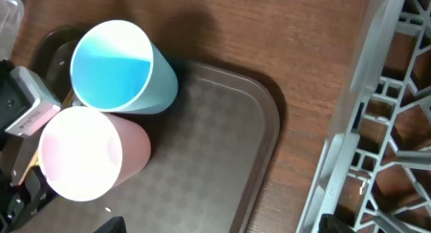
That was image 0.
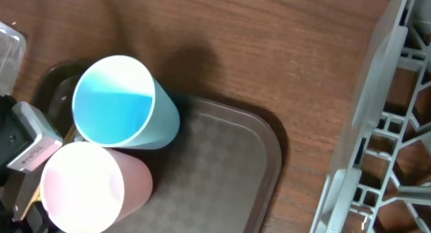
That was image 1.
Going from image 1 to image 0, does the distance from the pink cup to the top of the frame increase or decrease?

decrease

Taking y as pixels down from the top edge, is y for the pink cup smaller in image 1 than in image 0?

no

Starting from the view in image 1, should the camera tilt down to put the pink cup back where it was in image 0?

yes

